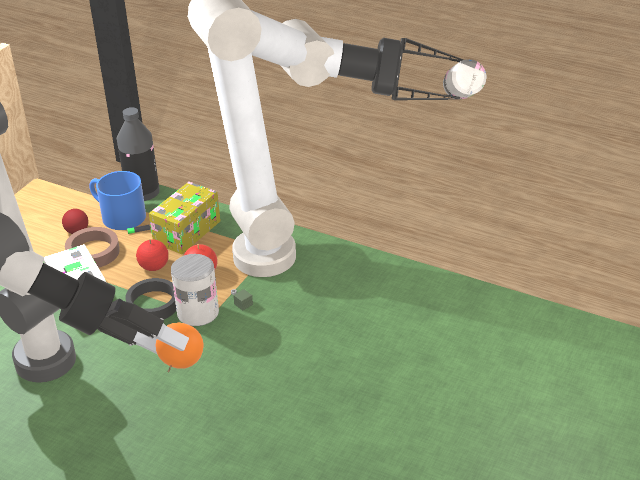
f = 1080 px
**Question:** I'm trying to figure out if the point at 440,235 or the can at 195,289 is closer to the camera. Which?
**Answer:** the can at 195,289

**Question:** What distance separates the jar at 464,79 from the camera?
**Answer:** roughly 196 cm

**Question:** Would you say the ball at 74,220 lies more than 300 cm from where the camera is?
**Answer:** no

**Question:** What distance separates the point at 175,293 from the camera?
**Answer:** roughly 188 cm

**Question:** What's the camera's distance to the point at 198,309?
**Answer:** roughly 188 cm

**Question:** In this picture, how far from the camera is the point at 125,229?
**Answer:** roughly 213 cm

